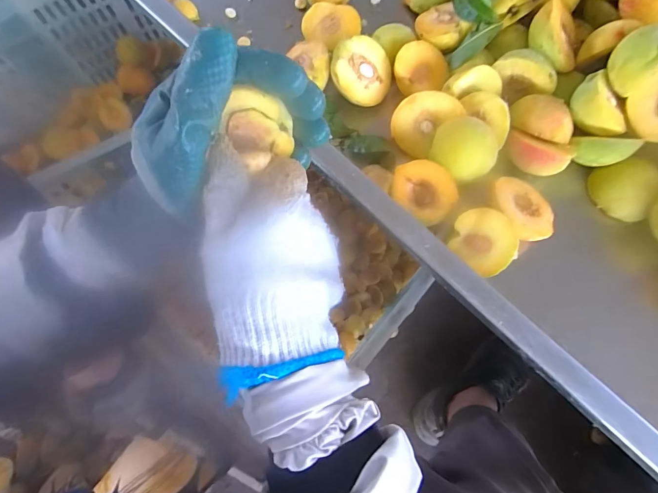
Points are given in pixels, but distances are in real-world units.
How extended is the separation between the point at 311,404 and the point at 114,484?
0.317 ft

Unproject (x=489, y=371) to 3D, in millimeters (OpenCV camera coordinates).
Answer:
(291, 226, 704)

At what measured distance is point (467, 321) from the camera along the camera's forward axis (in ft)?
2.455

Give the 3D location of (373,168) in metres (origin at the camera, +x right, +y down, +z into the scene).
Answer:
(0.043, -0.074, 0.374)

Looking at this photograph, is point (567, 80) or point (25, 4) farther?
point (25, 4)

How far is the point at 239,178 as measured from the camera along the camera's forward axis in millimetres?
223

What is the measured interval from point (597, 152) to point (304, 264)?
12.04 inches

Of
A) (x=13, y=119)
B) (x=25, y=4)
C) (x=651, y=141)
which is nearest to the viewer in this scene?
(x=651, y=141)

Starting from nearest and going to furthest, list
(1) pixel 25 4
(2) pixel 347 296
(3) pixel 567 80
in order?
(3) pixel 567 80 < (2) pixel 347 296 < (1) pixel 25 4

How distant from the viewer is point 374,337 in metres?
0.460

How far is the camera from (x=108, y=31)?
760mm

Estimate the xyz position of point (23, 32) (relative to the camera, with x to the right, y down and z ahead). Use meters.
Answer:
(-0.552, -0.386, 0.713)

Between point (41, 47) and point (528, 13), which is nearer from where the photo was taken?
point (528, 13)

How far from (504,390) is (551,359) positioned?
0.446 metres

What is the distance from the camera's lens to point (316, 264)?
229mm

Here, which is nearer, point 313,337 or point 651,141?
point 313,337

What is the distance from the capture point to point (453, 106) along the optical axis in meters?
0.361

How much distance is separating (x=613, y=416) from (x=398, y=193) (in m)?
0.233

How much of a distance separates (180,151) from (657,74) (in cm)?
39.7

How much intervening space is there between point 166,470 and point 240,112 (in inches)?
8.08

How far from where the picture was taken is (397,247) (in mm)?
638

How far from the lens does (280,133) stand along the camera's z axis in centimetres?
24.5

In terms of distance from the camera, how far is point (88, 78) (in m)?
0.813
